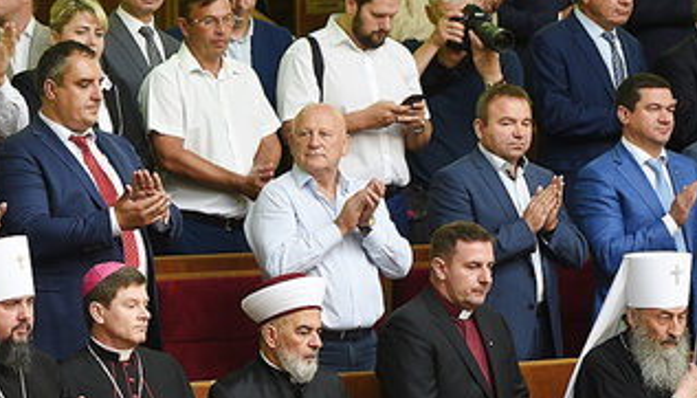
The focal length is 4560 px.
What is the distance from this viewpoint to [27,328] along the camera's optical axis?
13.5 m

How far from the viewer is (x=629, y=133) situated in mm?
17057

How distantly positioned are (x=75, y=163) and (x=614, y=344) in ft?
6.49

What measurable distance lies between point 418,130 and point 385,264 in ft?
7.92

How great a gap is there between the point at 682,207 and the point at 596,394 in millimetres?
1836

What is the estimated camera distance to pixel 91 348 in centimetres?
1404

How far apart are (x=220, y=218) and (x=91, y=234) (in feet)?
8.68

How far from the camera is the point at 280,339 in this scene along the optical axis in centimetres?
1423

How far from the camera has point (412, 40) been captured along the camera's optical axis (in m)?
19.9

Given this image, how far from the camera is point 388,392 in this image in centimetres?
1464

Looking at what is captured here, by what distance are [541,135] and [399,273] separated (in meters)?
3.85

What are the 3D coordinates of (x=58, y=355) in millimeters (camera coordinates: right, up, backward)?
(-970, -522, -15228)

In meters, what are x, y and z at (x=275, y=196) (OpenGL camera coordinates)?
(-0.25, 0.01, -15.76)

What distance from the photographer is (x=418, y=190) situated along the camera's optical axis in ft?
61.4

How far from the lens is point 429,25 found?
19.8 metres

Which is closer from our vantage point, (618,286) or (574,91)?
(618,286)

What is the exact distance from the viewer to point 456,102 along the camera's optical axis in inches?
753

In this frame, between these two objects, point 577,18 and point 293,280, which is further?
point 577,18

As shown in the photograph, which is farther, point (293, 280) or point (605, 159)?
point (605, 159)

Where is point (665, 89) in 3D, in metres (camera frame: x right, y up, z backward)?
(1.18, 0.41, -17.01)

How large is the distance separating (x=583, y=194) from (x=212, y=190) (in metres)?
1.53
